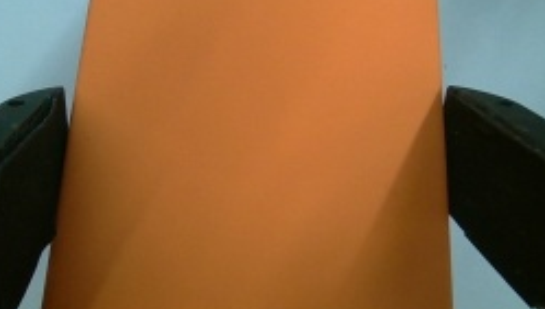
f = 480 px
Are the camera and the case at (263, 104) separated by more than 10 centimeters?

no

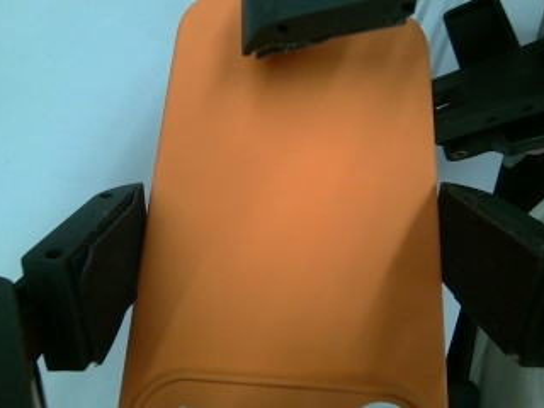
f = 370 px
Are the camera and the case at (289, 211) separated by more than 6.6 centimeters?

yes

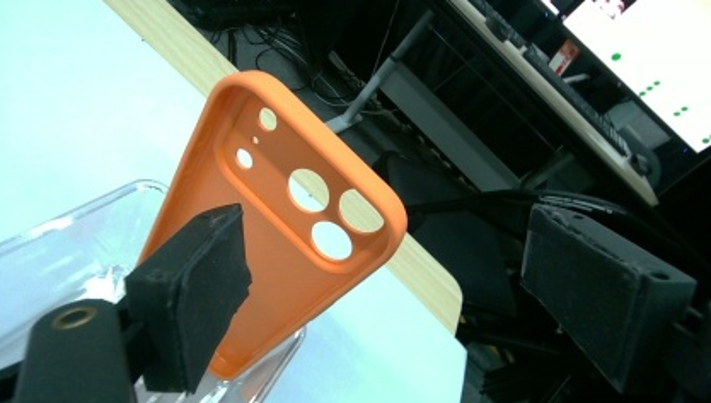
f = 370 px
Are the camera and the tray at (70, 245) separated by more than 32 centimeters?

no

